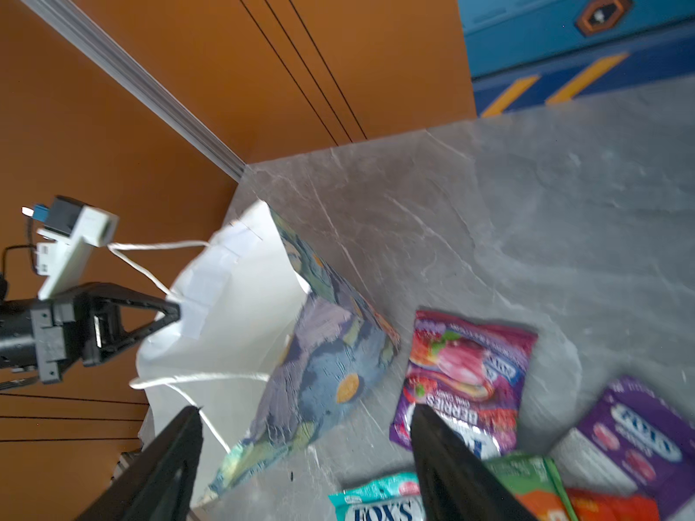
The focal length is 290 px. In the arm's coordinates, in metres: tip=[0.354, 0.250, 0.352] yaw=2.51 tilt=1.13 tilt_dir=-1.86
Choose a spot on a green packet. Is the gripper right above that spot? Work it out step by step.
Green packet: pixel (527, 474)
Where the gripper would land: (472, 435)
Offset right in the picture ≈ 0.044 m
Offset up in the picture ≈ -0.030 m
Picture right, in the arm's axes = (cos(yaw), sin(yaw)) = (cos(2.51), sin(2.51)) = (-0.807, 0.590)
Picture up, in the arm's axes = (-sin(yaw), cos(yaw)) = (-0.590, -0.807)
Move = offset right × picture right + offset up × picture up = 0.044 × (-0.807, 0.590) + (-0.030) × (-0.590, -0.807) = (-0.018, 0.050) m
Target = tip + move = (0.354, 0.250) + (-0.018, 0.050) = (0.336, 0.300) m
Length of the move = √((-0.018)² + 0.050²) = 0.053 m
Lined up (within 0.02 m)? 0.053 ≥ 0.02, so no
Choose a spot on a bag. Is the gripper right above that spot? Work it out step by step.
Bag: pixel (286, 384)
Where the gripper would land: (472, 435)
Offset right in the picture ≈ -0.094 m
Offset up in the picture ≈ 0.033 m
Picture right, in the arm's axes = (cos(yaw), sin(yaw)) = (cos(2.51), sin(2.51)) = (-0.807, 0.590)
Picture up, in the arm's axes = (-sin(yaw), cos(yaw)) = (-0.590, -0.807)
Move = offset right × picture right + offset up × picture up = -0.094 × (-0.807, 0.590) + 0.033 × (-0.590, -0.807) = (0.056, -0.082) m
Target = tip + move = (0.354, 0.250) + (0.056, -0.082) = (0.410, 0.168) m
Length of the move = √(0.056² + (-0.082)²) = 0.099 m
Lined up (within 0.02 m)? 0.099 ≥ 0.02, so no
